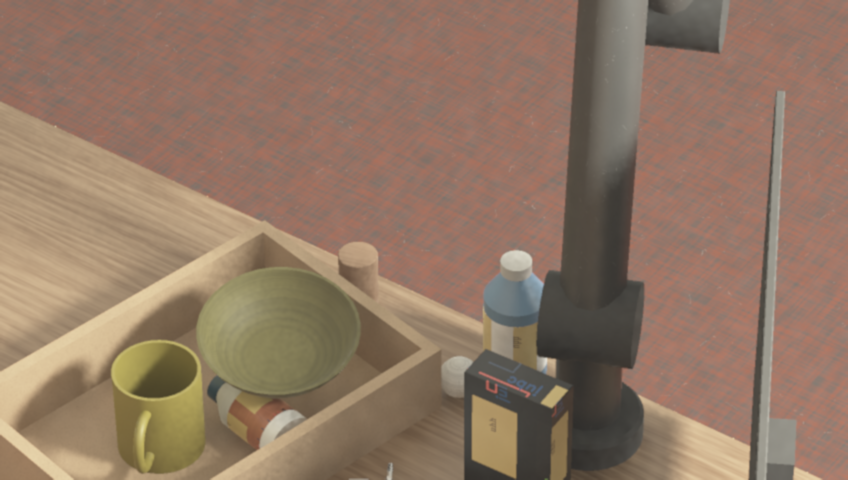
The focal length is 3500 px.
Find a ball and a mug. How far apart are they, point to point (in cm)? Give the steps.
Ball: pixel (454, 376), depth: about 336.7 cm
Mug: pixel (158, 406), depth: about 325.5 cm
Difference in the image plane: about 27.7 cm
Depth difference = 336.7 - 325.5 = 11.2 cm
Total distance = sqrt(difference in the image plane^2 + depth difference^2) = sqrt(27.7^2 + 11.2^2) = 29.9 cm
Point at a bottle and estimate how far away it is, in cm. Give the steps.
Location: (513, 311)
Opposite edges: (483, 312), (538, 312)
Apparent span = 538 - 483 = 55 px
Real span: about 5.4 cm
Depth = focal length * real span / apparent span = 3500 * 5.4 / 55 = 343.6 cm
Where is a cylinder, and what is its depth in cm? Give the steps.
Location: (360, 267)
Opposite edges: (338, 273), (377, 272)
Apparent span = sqrt((377 - 338)^2 + (273 - 272)^2) = 39 px
Real span: about 3.9 cm
Depth = focal length * real span / apparent span = 3500 * 3.9 / 39 = 350.0 cm
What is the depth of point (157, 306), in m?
3.410
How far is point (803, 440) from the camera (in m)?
4.432
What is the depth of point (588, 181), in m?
3.158
